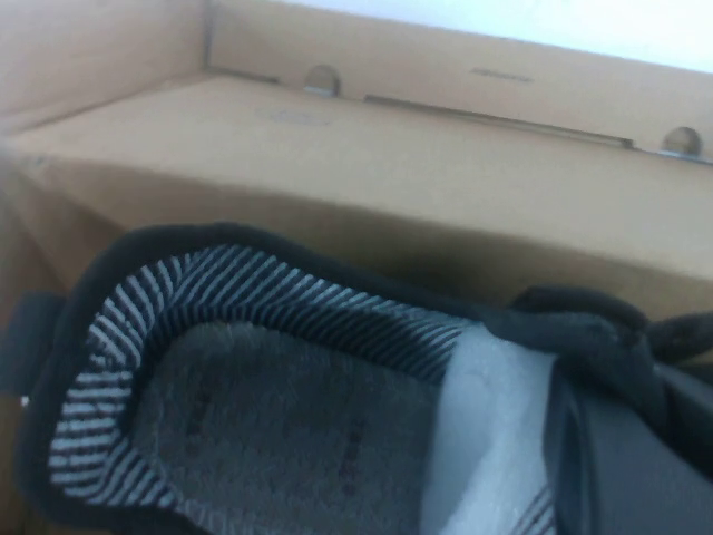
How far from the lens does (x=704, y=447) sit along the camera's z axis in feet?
0.283

